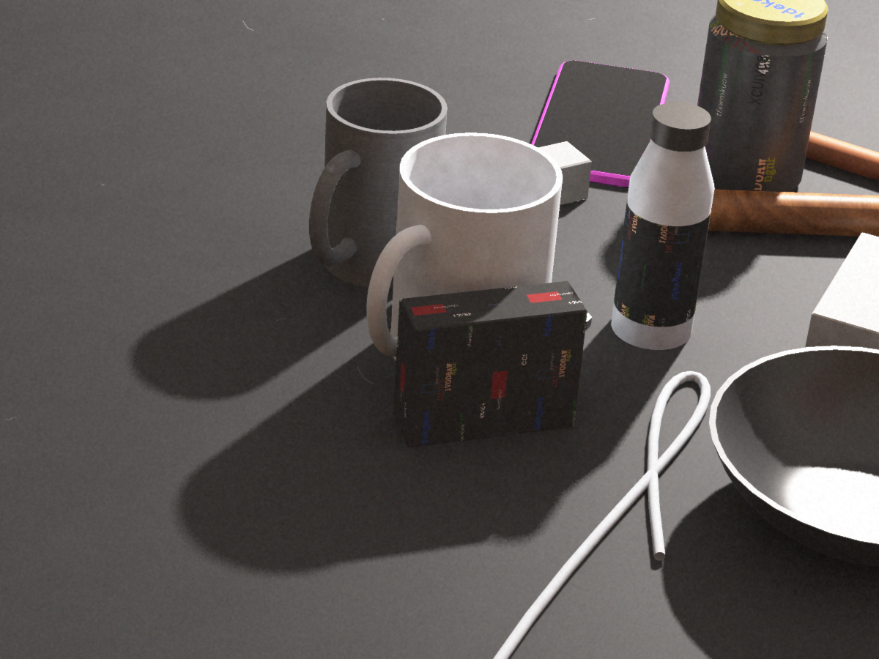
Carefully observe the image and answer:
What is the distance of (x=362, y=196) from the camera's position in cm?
105.8

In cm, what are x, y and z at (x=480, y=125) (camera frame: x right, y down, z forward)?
(2.7, -13.2, 125.9)

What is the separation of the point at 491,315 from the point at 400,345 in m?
0.050

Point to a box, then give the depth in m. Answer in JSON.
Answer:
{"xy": [488, 362], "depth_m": 0.951}

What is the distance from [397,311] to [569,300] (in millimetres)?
103

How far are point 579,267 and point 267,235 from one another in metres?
0.181

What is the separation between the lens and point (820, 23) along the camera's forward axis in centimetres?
114.0

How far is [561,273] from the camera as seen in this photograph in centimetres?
111.3

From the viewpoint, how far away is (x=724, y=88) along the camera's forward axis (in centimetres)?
116.0

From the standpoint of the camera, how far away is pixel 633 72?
51.88 inches

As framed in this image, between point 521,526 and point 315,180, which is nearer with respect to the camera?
point 521,526

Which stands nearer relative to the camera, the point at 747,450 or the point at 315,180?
the point at 747,450

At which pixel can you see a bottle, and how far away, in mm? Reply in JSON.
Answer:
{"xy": [665, 231], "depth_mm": 1013}

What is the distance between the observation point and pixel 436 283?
979 millimetres

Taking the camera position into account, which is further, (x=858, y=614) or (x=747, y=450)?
(x=747, y=450)

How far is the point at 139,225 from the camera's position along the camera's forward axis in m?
1.130

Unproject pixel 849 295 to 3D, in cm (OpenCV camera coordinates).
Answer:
(22.5, -1.9, 106.8)

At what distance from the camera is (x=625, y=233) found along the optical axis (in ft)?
3.387

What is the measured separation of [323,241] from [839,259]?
12.37 inches
